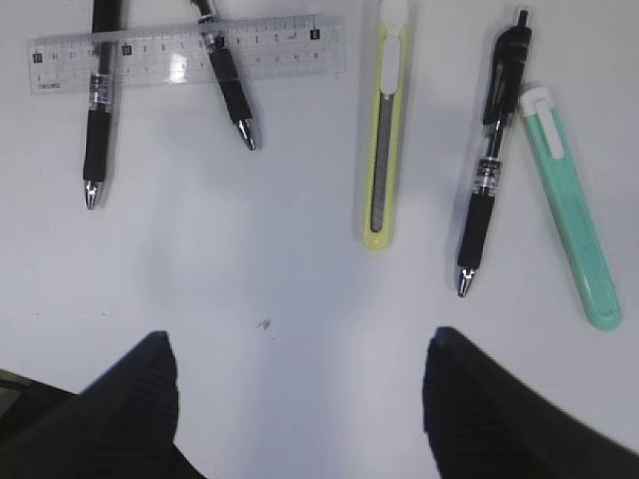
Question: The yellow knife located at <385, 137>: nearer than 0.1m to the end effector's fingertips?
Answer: no

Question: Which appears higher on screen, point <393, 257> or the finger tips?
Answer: point <393, 257>

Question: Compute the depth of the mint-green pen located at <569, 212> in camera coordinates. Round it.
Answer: roughly 0.26m

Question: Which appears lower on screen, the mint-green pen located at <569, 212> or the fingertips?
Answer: the fingertips

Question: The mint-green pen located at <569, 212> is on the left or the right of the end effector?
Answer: right

